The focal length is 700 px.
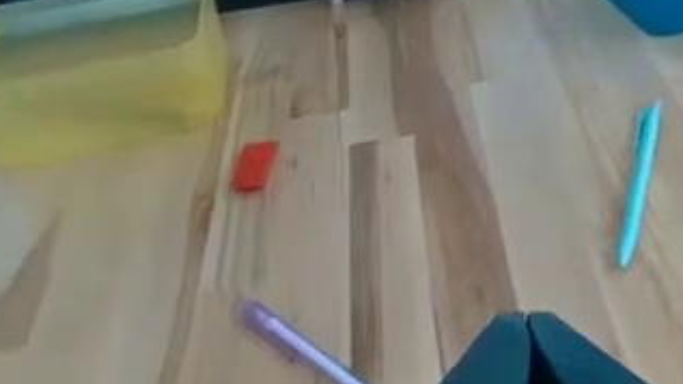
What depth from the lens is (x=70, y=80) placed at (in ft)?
1.653

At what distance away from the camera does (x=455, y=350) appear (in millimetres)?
341

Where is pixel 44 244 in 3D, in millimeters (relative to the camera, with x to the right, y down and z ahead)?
(-183, 34, 475)

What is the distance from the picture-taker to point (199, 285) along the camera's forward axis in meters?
0.416

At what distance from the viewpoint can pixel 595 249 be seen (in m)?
0.366

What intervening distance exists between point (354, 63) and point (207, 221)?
0.602ft

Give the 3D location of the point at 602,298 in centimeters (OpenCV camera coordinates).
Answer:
(13.3, 5.5, 34.1)

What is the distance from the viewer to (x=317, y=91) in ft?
1.771

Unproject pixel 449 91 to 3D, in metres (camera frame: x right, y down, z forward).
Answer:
(0.079, -0.072, 0.504)

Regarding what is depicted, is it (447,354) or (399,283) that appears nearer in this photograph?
(447,354)

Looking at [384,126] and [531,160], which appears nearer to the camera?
[531,160]

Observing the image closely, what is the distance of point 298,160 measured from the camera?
0.484m

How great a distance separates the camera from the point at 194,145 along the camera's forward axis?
52.2cm

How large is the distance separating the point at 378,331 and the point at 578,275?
4.32 inches

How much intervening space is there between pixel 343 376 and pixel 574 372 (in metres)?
0.274

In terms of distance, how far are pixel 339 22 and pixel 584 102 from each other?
0.240m

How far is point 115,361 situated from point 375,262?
146 millimetres

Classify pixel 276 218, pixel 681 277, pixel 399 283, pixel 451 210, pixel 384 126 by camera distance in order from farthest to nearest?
pixel 384 126 → pixel 276 218 → pixel 451 210 → pixel 399 283 → pixel 681 277

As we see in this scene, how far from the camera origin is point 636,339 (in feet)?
1.046

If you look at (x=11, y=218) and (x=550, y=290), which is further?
(x=11, y=218)

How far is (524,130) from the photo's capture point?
454 mm

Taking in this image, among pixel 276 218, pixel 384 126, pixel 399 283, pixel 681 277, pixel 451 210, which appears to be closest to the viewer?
pixel 681 277

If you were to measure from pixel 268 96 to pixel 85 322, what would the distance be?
217 millimetres
